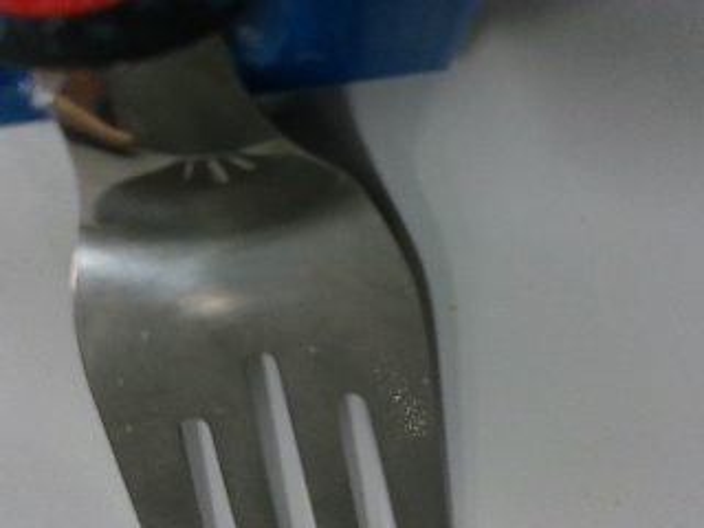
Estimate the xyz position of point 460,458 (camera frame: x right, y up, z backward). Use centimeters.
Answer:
(1.4, -2.8, -9.5)

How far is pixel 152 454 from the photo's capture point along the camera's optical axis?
0.087m

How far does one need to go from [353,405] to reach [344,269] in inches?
0.74

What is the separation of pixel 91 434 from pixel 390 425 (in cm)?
4.0

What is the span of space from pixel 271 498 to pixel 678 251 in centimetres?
6.1

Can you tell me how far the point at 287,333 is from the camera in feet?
0.272

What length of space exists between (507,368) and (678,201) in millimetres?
30

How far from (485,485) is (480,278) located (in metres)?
0.033

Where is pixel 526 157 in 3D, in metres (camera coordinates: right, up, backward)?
(0.019, 0.012, -0.079)

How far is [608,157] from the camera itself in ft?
0.262

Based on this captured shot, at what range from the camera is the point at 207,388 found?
0.085m

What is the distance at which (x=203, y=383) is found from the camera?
84mm

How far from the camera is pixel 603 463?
0.097 meters

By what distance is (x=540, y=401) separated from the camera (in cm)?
9.2

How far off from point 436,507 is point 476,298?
30 millimetres

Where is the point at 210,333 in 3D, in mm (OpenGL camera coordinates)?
(-19, -9, -82)

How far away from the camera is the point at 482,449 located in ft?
0.312

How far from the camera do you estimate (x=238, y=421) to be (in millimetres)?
86
